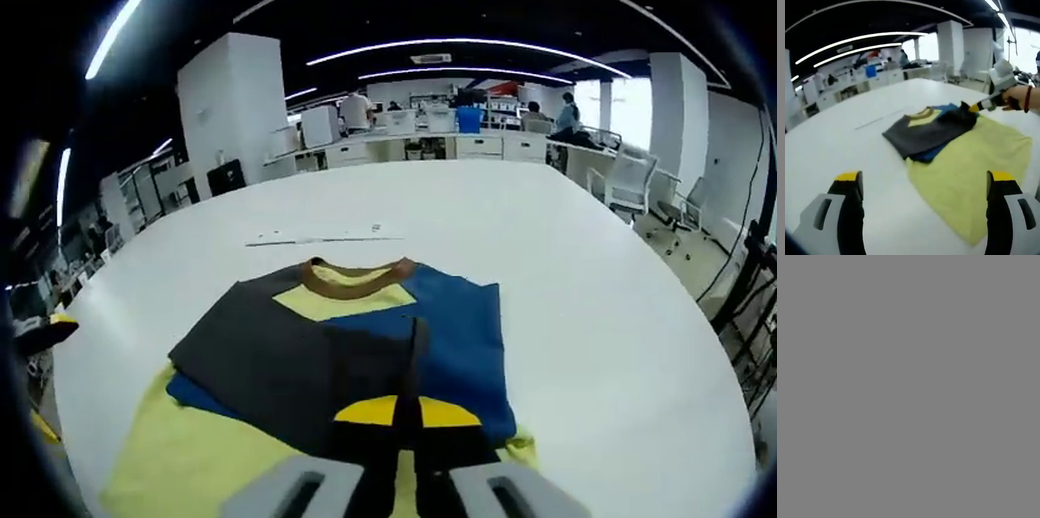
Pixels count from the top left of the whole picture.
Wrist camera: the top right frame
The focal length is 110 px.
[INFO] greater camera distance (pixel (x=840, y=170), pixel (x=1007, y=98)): pixel (x=840, y=170)
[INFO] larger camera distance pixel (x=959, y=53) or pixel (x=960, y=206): pixel (x=959, y=53)
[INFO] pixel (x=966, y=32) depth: 3.07m
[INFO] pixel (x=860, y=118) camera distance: 0.50m
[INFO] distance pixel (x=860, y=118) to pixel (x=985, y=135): 0.52m
